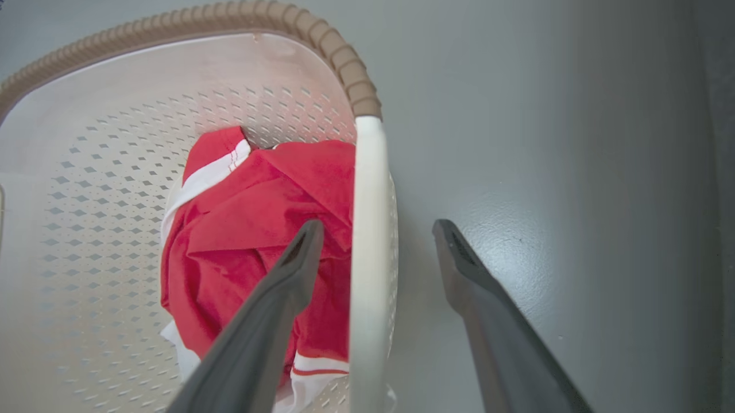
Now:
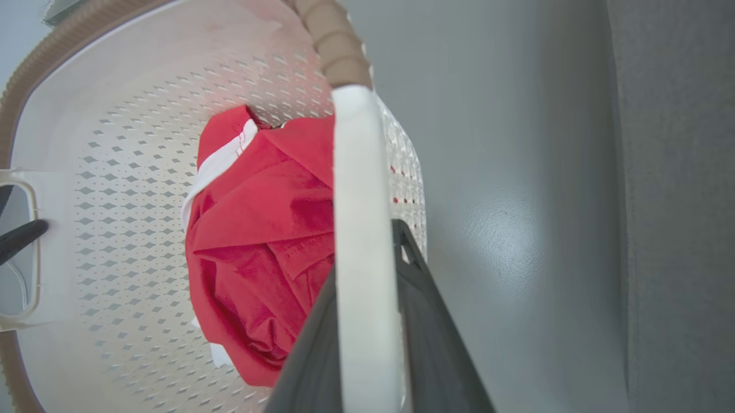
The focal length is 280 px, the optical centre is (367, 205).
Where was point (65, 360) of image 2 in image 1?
out of view
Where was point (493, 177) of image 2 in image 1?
[478, 184]
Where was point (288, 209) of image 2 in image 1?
moved
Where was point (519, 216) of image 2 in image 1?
[518, 240]
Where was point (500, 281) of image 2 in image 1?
hidden
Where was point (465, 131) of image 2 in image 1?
[438, 121]
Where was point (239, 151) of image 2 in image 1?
moved
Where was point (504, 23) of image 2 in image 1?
out of view
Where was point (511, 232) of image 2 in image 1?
[508, 264]
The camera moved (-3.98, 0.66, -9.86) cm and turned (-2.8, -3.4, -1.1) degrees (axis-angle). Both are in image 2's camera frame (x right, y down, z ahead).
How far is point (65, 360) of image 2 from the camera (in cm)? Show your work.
In image 1: out of view, so can't triangulate
Depth ≈ 19.4 cm
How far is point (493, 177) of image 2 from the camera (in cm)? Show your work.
In image 1: (478, 184)
Lens distortion: small
Without the rotation = (478, 184) rotated by (2.8, 3.4, 1.1) degrees = (499, 172)
Parallax in x = 499 − 493 = 6 px, too small to triangulate
Depth ≈ 30.6 cm
